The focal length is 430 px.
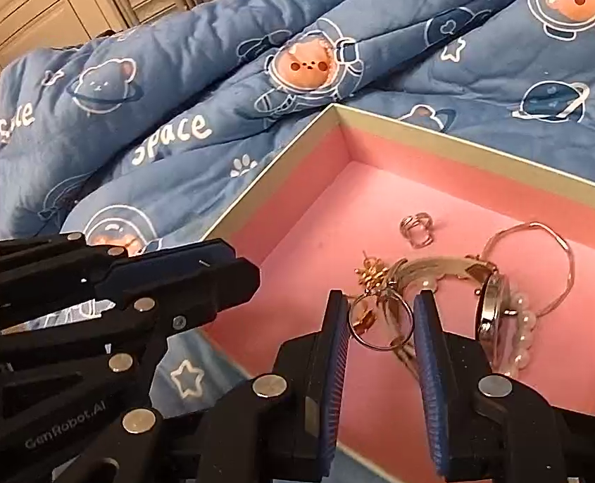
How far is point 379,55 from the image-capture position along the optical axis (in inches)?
10.86

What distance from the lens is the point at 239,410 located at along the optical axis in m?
0.078

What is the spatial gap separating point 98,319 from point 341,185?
7.35 inches

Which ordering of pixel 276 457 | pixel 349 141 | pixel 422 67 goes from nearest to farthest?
pixel 276 457 < pixel 349 141 < pixel 422 67

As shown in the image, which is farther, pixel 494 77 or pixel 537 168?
pixel 494 77

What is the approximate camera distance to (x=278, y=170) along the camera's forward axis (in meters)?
0.237

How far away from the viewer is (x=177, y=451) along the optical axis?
7.3 cm

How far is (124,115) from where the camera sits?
30.8 centimetres

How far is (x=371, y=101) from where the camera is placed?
0.301m

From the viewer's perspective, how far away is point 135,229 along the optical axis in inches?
11.62

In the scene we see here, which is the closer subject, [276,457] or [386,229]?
[276,457]

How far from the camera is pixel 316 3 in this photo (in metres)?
0.296

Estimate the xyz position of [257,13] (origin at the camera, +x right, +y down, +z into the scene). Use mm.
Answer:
(-36, -169, 293)

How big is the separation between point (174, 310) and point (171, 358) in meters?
0.111

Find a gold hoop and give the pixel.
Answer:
[373, 329]

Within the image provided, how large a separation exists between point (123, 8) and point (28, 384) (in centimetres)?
150.1

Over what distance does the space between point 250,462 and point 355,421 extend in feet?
0.449

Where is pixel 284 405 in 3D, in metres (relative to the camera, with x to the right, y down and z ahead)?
(-0.004, 0.032, 0.081)
